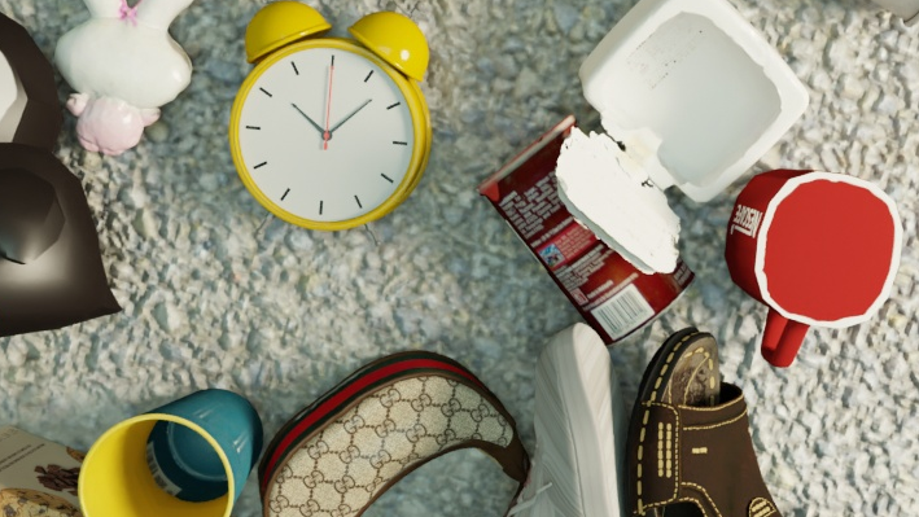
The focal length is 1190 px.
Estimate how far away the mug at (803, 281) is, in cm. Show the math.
Edges: (786, 169), (786, 367)
Actual span ≈ 11.5 cm
Span in the image = 367 - 169 = 198 px
Distance from the camera = focal length · actual span / span in the image = 1190 · 11.5 / 198 = 69.1 cm
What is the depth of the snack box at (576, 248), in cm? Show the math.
Edges: (522, 150), (655, 317)
Actual span ≈ 12.4 cm
Span in the image = √((655 - 522)² + (317 - 150)²) = 213 px
Distance from the camera = focal length · actual span / span in the image = 1190 · 12.4 / 213 = 69.3 cm
